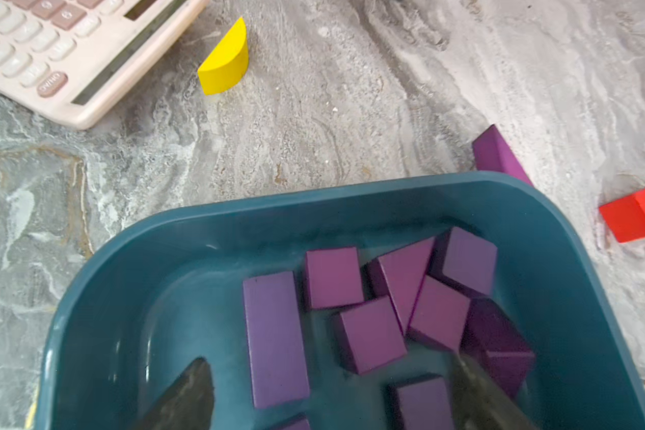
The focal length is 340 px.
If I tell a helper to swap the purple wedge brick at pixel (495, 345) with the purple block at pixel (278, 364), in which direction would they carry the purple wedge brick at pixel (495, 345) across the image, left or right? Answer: left
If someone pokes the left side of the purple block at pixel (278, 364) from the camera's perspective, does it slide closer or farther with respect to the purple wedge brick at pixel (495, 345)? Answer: closer
